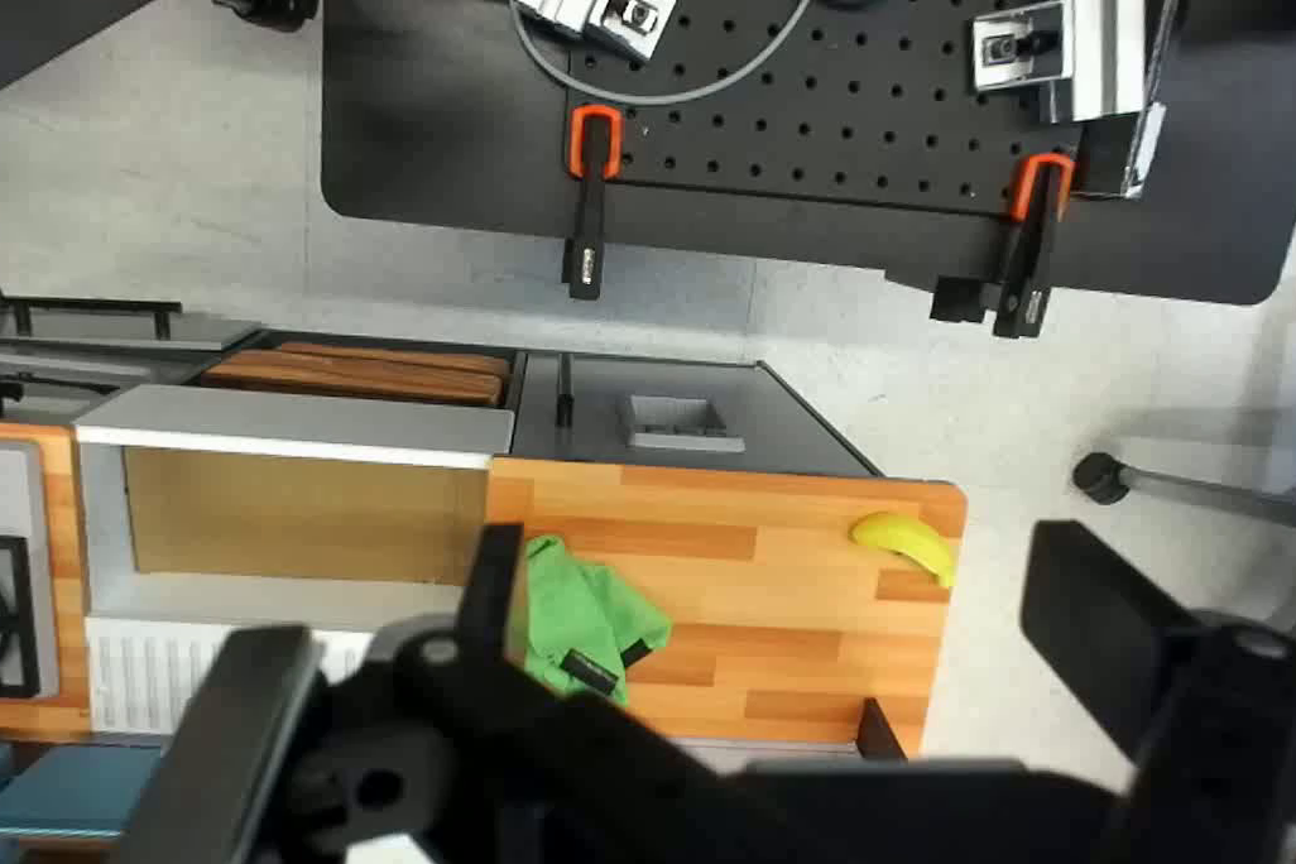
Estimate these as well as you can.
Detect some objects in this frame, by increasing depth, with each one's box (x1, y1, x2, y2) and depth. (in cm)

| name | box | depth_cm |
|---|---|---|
| orange black clamp | [562, 104, 623, 299] | 54.1 |
| orange black clamp | [990, 154, 1075, 337] | 54.9 |
| green cloth | [524, 536, 671, 705] | 73.0 |
| yellow banana | [850, 512, 955, 590] | 74.9 |
| wooden cutting board | [486, 459, 965, 754] | 79.3 |
| white open cabinet | [76, 385, 512, 734] | 83.7 |
| wooden cutting board | [202, 350, 503, 407] | 98.6 |

